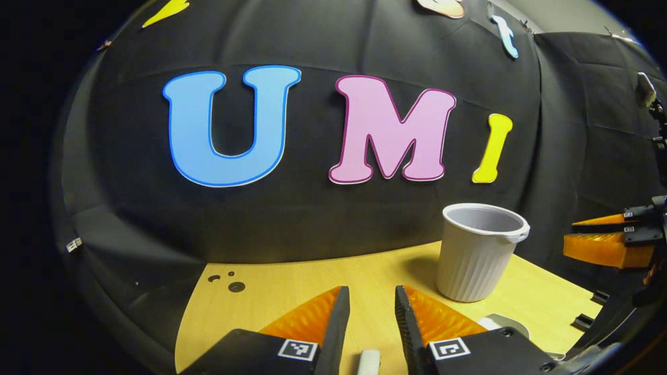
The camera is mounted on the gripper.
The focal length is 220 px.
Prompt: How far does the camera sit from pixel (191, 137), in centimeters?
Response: 36.3 cm.

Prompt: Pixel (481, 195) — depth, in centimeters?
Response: 59.9 cm.

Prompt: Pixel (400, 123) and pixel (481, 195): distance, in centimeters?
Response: 42.2 cm.

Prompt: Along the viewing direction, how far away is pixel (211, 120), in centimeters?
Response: 36.5 cm.

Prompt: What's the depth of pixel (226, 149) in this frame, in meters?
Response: 0.395 m.

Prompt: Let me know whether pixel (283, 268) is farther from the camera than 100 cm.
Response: No.

